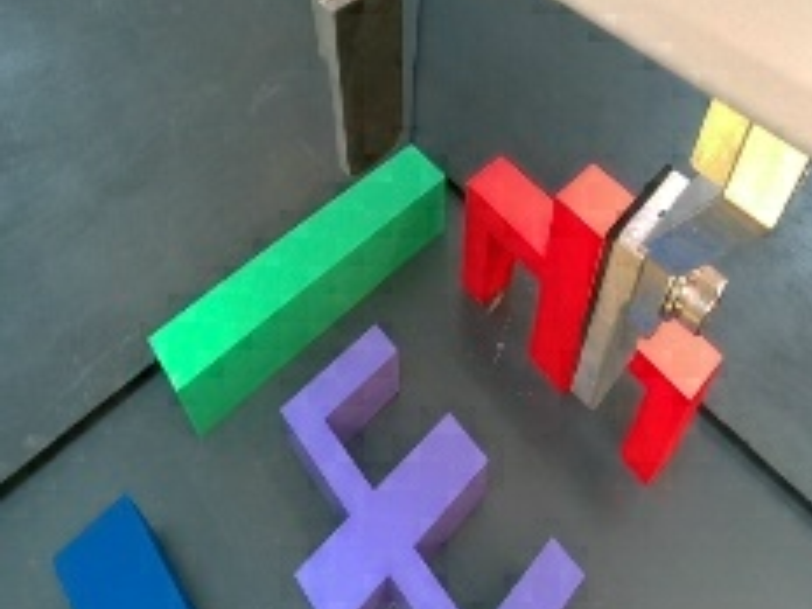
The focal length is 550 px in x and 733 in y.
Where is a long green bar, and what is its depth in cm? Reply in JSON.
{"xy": [222, 348], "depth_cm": 30.7}
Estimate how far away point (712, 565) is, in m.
0.29
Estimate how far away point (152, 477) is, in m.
0.31
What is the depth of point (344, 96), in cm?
13.5
